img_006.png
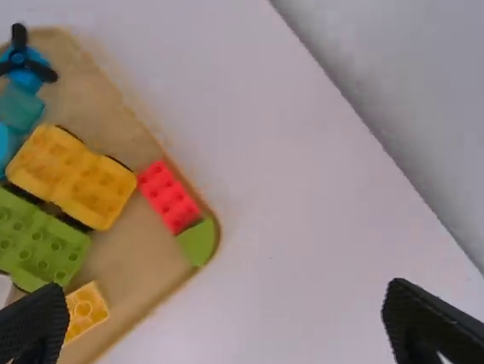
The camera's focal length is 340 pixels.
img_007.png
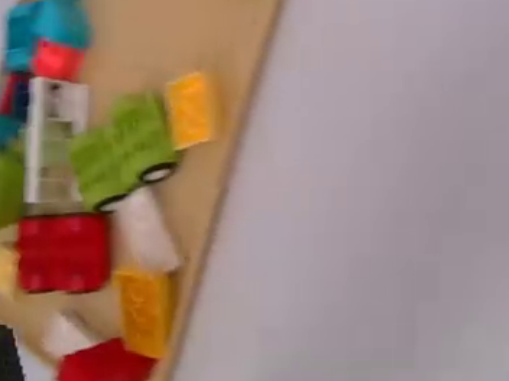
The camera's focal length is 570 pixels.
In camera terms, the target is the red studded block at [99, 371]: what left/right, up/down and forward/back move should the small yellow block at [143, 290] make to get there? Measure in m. left: 0.03, down: 0.05 and back: 0.01
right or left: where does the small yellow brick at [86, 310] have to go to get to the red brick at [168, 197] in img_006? right
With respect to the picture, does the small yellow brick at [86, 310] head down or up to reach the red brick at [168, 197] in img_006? up
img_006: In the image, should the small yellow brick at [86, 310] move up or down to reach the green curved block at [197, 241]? up
